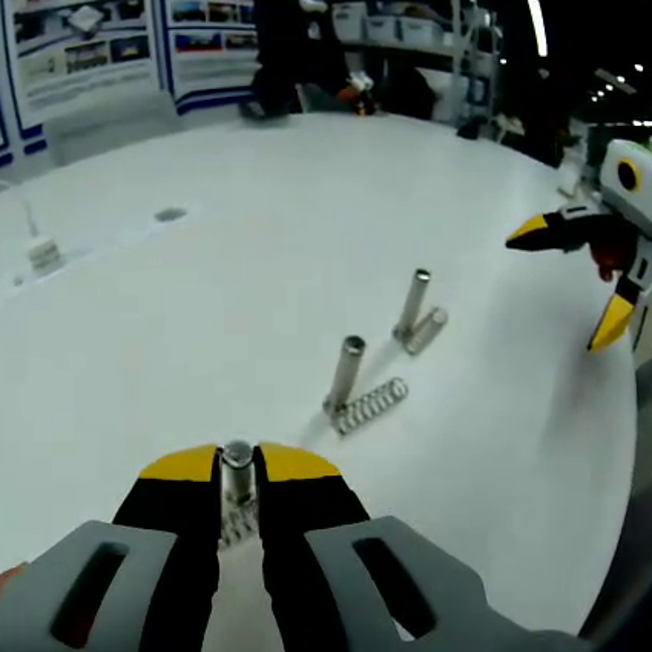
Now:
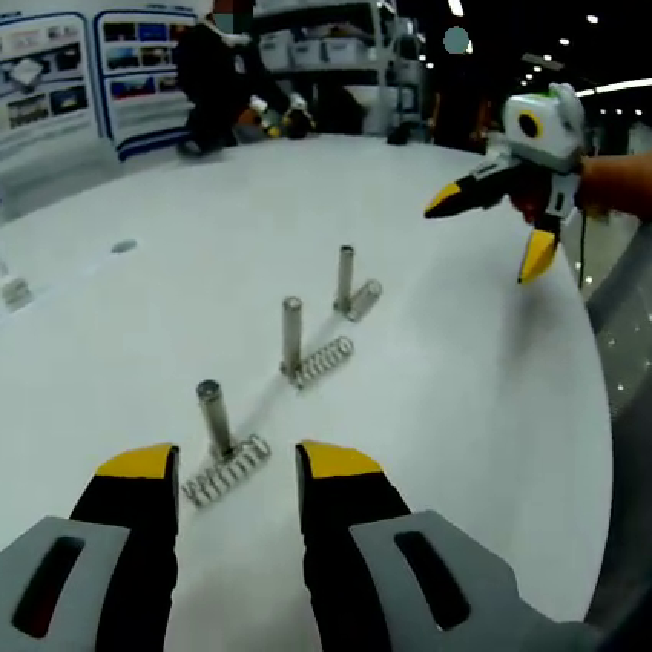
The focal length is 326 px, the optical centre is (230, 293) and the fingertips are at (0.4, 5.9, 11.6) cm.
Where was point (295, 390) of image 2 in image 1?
[337, 435]
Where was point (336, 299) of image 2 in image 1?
[397, 326]
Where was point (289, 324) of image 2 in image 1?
[346, 364]
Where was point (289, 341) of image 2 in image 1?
[341, 379]
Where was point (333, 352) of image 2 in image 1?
[385, 396]
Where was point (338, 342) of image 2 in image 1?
[392, 385]
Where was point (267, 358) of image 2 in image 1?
[312, 387]
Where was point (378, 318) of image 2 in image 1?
[438, 355]
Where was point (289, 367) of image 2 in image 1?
[333, 404]
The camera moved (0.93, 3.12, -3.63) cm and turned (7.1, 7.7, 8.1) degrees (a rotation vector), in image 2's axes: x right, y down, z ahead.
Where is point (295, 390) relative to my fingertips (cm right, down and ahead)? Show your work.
Same point in image 1: (337, 435)
Lens distortion: too large to triangulate
Depth by eye: about 20.6 cm
Right of the camera: about 4.3 cm
Down from the camera: about 6.4 cm
Offset = (right, down, depth) - fingertips = (4.3, 6.4, 20.6) - (0.4, 5.9, 11.6) = (3.9, 0.5, 9.0) cm
Between the fingers? no
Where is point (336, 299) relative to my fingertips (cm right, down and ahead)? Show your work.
Same point in image 1: (397, 326)
Lens distortion: large, but it mostly cancels out here
With the camera's turn undone = (397, 326) rotated by (-7.1, -7.7, -8.1) degrees = (353, 344)
Shift in y = 344 - 299 = 45 px
Pixels from centre = 344 - 293 = 51 px
Depth = (focal length * move down - pixels from centre * move ahead) / shift = (326 * 3.12 - 51 * (-3.63)) / 45 = (1017.12 - (-185.13)) / 45 = 1202.25 / 45 = 26.7 cm
Right of the camera: about 9.0 cm
Down from the camera: about 0.5 cm
Offset = (right, down, depth) - fingertips = (9.0, 0.5, 26.7) - (0.4, 5.9, 11.6) = (8.6, -5.4, 15.1) cm
Between the fingers? no
